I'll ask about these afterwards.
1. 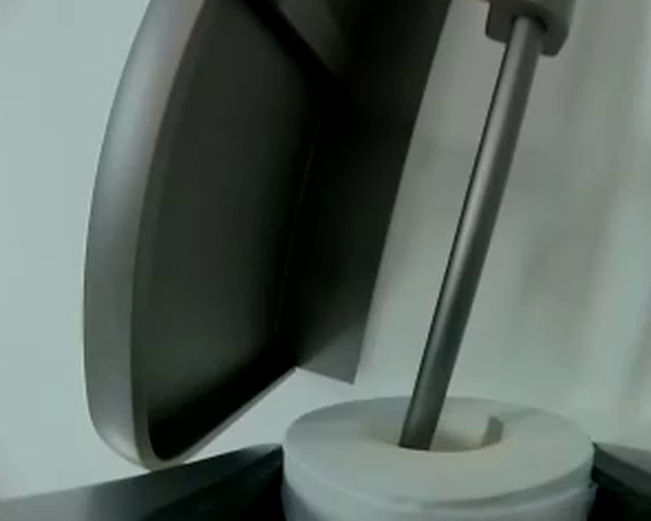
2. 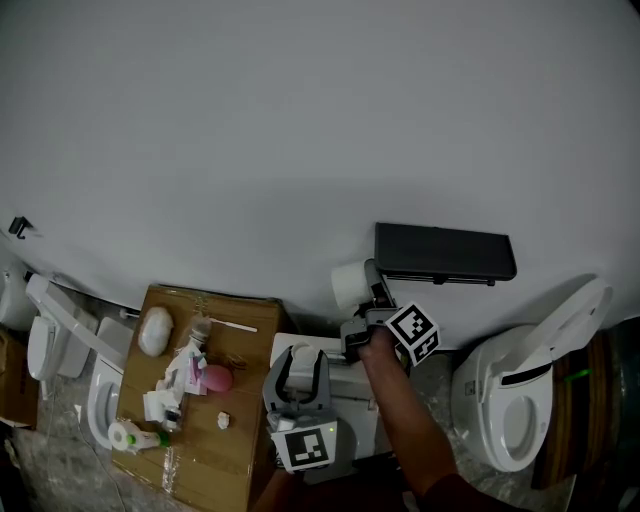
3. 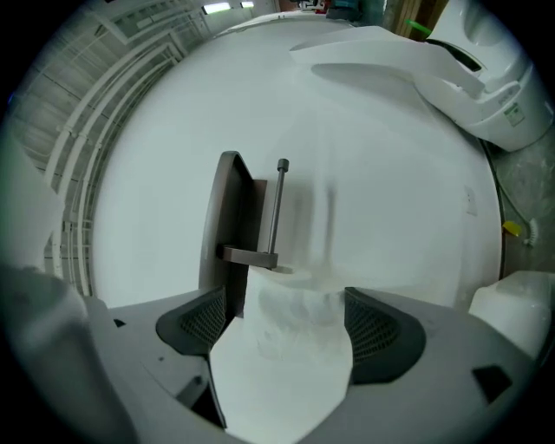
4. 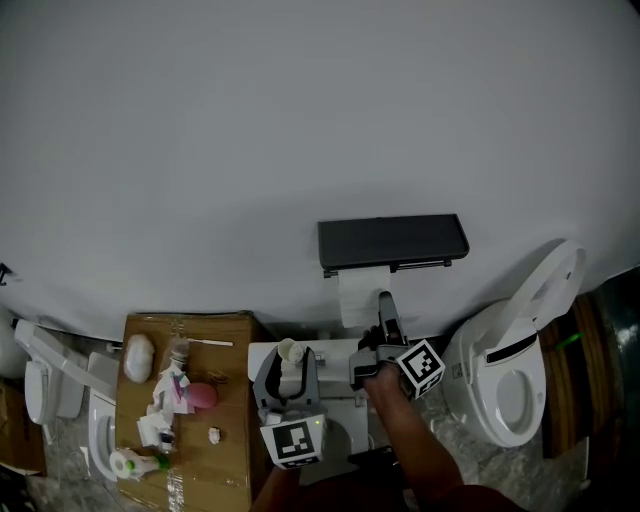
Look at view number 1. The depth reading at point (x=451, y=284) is 2.4 inches.
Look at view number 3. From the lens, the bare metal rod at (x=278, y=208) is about 6.4 inches away.
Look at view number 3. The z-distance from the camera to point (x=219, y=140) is 11.5 inches.
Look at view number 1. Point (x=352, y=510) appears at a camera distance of 2.0 inches.
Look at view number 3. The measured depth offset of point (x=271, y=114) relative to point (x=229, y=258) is 5.0 inches.
